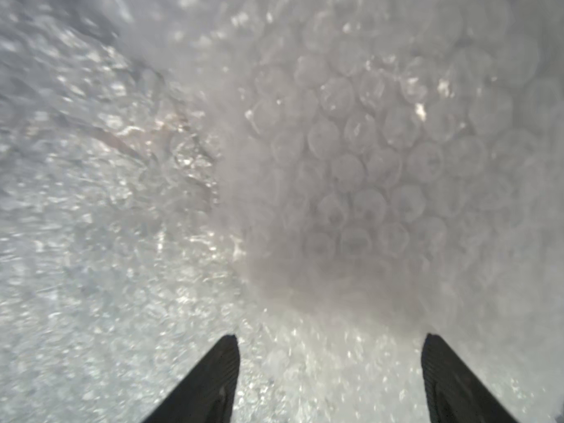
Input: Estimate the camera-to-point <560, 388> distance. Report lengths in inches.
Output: About 5.2 inches
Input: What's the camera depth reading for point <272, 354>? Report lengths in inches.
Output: About 5.6 inches
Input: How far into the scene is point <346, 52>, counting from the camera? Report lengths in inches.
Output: About 3.5 inches
